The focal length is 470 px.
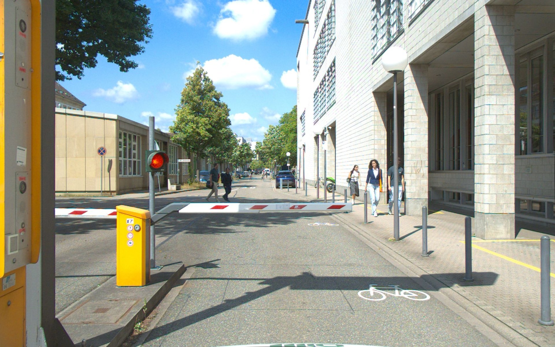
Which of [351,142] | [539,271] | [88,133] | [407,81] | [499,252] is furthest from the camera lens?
[88,133]

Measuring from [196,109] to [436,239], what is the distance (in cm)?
3718

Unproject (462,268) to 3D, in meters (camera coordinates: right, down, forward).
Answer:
(2.74, 1.41, 7.07)

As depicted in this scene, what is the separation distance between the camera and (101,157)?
30502mm

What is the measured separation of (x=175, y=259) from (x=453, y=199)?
14686 millimetres

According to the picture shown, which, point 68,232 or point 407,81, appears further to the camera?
point 407,81

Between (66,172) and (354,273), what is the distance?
91.7 feet

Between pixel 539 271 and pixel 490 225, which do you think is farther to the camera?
pixel 490 225

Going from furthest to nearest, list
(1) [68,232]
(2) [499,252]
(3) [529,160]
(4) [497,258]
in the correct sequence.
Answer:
(3) [529,160] > (1) [68,232] > (2) [499,252] > (4) [497,258]

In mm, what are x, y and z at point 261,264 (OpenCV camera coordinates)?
(-347, 1484, 7778)

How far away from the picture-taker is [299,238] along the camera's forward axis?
34.6 feet

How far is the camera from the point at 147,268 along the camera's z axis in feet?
18.2

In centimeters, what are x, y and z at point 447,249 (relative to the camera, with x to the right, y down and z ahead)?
(311, 141, 875)

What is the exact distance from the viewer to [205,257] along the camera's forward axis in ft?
26.5

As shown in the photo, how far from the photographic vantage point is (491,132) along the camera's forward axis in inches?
388

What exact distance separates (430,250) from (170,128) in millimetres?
33967

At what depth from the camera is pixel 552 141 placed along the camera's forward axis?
12035mm

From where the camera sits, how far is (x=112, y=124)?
30.6 metres

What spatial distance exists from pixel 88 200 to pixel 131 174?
386 inches

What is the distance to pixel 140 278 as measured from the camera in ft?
18.2

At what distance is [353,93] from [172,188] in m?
18.4

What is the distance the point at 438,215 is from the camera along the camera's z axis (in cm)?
1467

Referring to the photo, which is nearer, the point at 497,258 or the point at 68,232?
the point at 497,258
